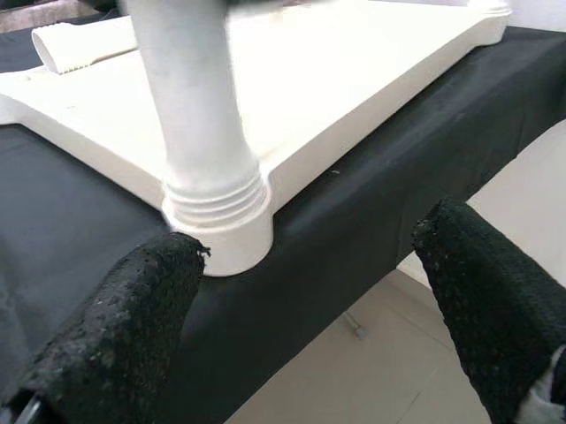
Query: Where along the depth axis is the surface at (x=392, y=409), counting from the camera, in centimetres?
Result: 77.0 centimetres.
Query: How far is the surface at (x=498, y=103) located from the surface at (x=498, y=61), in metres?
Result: 0.104 metres.
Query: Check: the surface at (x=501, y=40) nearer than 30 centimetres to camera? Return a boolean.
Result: False
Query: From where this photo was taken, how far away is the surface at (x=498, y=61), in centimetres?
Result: 40.1 centimetres.
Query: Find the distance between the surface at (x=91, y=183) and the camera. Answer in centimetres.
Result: 26.5 centimetres.
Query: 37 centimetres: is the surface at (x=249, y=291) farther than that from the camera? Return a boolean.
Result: False
